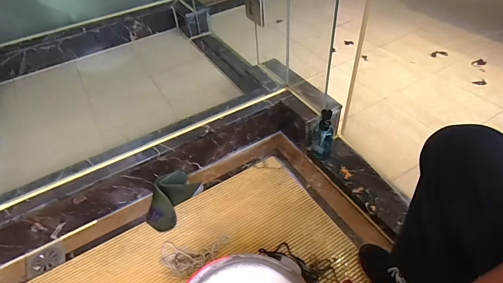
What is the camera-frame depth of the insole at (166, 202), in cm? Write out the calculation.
Opposite edges: (187, 174), (149, 224)
Physical size parallel to the image plane ≈ 18.9 cm
Size in the image = √((187 − 149)² + (224 − 174)²) = 63 px
Focal length ≈ 300 px
Depth = focal length × physical size / size in the image = 300 × 18.9 / 63 = 90.0 cm
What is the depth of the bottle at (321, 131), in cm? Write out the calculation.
Opposite edges: (328, 109), (318, 158)
Physical size parallel to the image plane ≈ 15.9 cm
Size in the image = √((328 − 318)² + (158 − 109)²) = 50 px
Depth = focal length × physical size / size in the image = 300 × 15.9 / 50 = 95.4 cm
